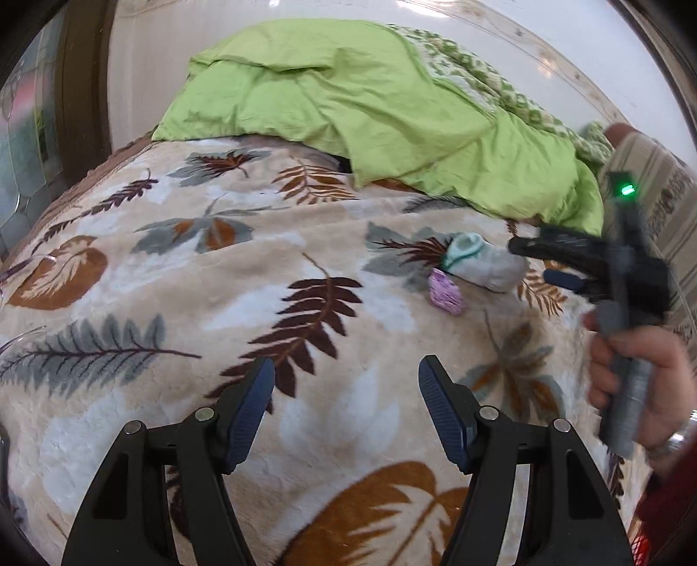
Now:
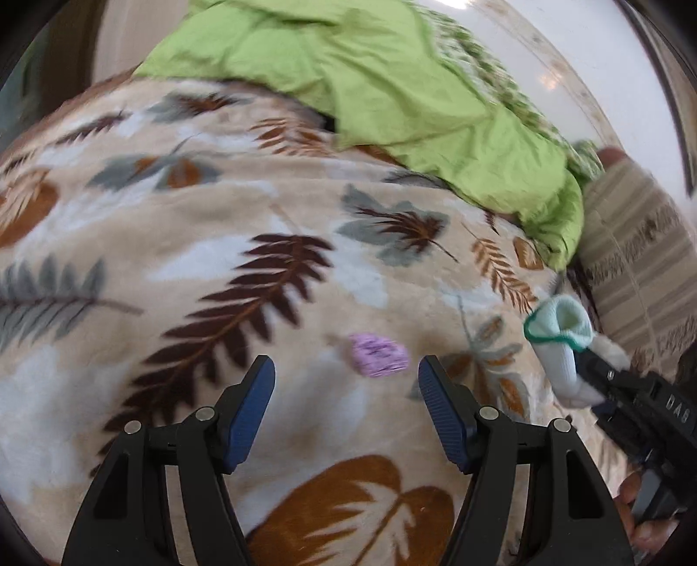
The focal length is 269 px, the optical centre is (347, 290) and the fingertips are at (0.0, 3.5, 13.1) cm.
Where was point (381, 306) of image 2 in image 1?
[410, 331]
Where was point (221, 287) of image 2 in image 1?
[266, 331]
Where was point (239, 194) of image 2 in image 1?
[272, 248]
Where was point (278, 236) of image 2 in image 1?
[311, 281]
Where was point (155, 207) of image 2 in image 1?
[199, 268]
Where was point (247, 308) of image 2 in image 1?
[290, 346]
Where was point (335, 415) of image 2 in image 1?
[373, 427]
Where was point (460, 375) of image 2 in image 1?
[489, 383]
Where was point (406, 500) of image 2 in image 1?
[441, 501]
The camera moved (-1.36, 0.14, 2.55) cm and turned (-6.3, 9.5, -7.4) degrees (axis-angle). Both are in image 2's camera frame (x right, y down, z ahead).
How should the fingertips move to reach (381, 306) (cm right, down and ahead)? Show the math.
Match in image 1: (410, 331)
Lens distortion: too large to triangulate
Estimated depth ~ 19.9 cm
Right of the camera = (x - centre x) * depth / focal length = (381 - 347) * 19.9 / 269 = 2.5 cm
Down from the camera = (y - centre y) * depth / focal length = (306 - 290) * 19.9 / 269 = 1.2 cm
From the fingertips = (right, down, depth) - fingertips = (2.5, 1.2, 19.9) - (0.0, 3.5, 13.1) = (2.5, -2.3, 6.8) cm
Between the fingers? no
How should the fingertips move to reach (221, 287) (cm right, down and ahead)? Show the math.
Match in image 1: (266, 331)
Lens distortion: small
Without the rotation = (266, 331) rotated by (6.3, -9.5, 7.4) degrees = (212, 289)
Disparity in x = 212 - 221 = -9 px, too small to triangulate
Estimated depth ~ 15.0 cm
Right of the camera ~ -7.7 cm
Down from the camera ~ -0.1 cm
From the fingertips = (right, down, depth) - fingertips = (-7.7, -0.1, 15.0) - (0.0, 3.5, 13.1) = (-7.7, -3.6, 1.9) cm
Between the fingers? no
